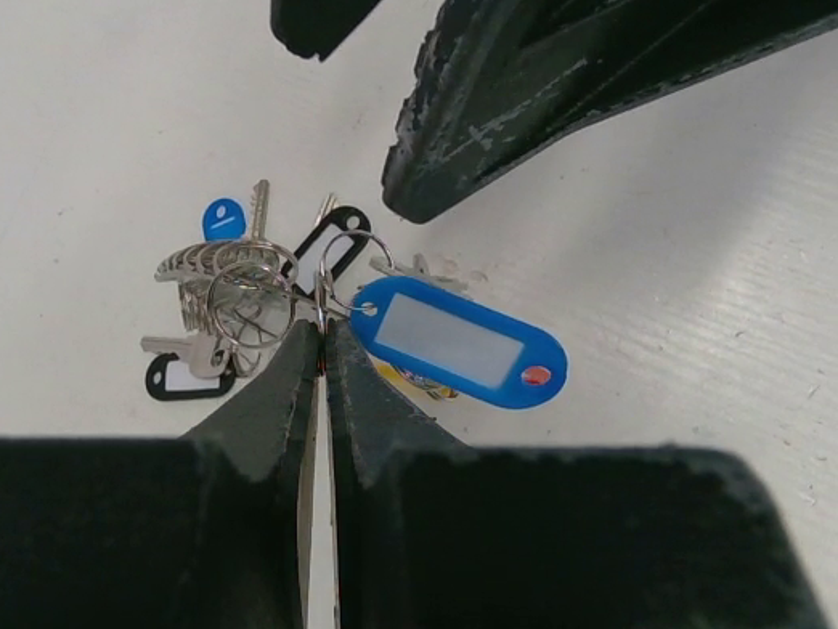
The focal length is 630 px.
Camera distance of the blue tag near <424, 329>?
14.1 cm
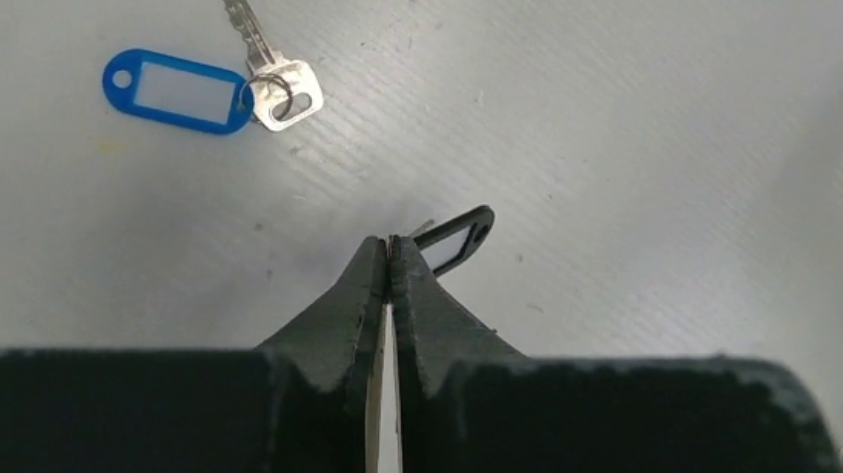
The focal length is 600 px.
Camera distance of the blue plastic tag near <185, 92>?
19.9 cm
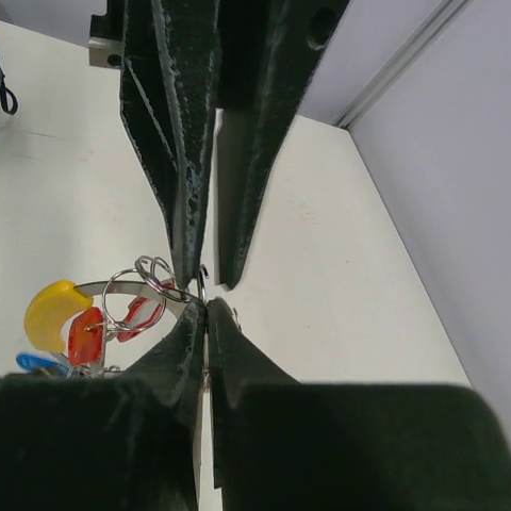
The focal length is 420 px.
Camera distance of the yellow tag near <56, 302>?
17.5 cm
